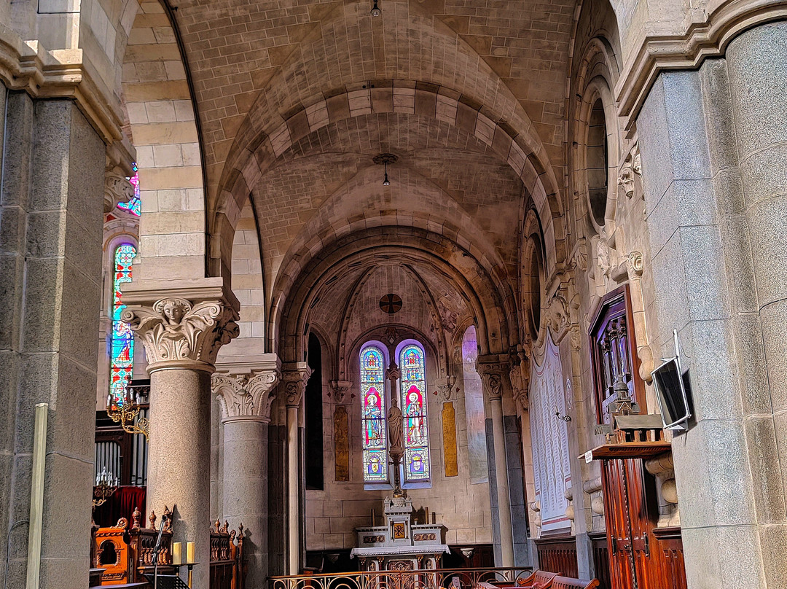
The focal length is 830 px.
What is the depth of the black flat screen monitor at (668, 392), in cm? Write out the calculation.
Edges: (665, 361), (681, 429)
True span ~ 37.5 cm
Apparent span = sqrt((681 - 665)**2 + (429 - 361)**2) = 70 px
Depth = focal length * true span / apparent span = 830 * 37.5 / 70 = 444.6 cm
